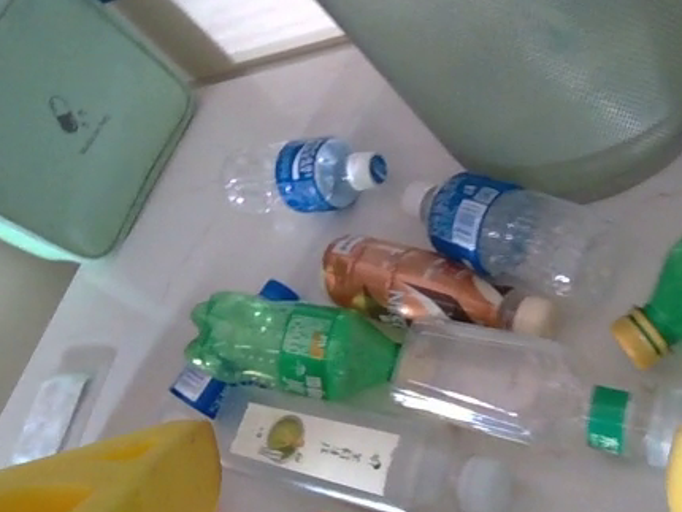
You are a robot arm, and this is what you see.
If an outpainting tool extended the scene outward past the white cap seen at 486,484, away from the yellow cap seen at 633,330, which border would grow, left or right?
Left.
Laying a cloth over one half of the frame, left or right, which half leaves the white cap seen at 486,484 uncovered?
Left.
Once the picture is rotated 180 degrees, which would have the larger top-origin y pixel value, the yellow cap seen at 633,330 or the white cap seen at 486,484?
The yellow cap.
